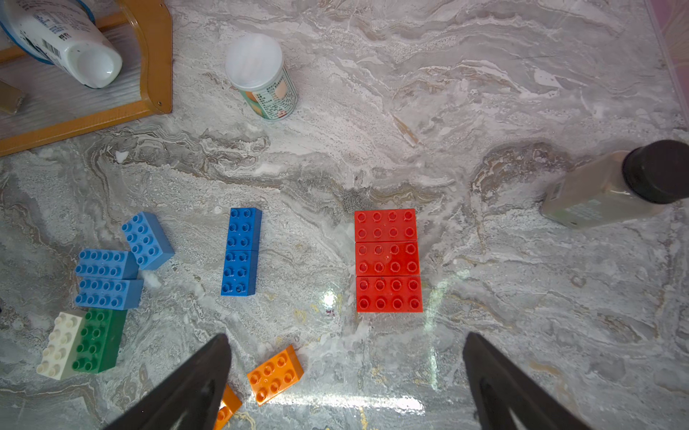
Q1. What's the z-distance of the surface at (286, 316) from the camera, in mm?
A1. 280

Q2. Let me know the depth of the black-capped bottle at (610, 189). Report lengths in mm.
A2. 192

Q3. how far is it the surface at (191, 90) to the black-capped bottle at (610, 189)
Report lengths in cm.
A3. 50.0

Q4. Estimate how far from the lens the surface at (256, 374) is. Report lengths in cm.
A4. 25.1

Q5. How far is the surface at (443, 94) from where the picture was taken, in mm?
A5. 321

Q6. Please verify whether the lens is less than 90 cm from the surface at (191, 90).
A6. yes

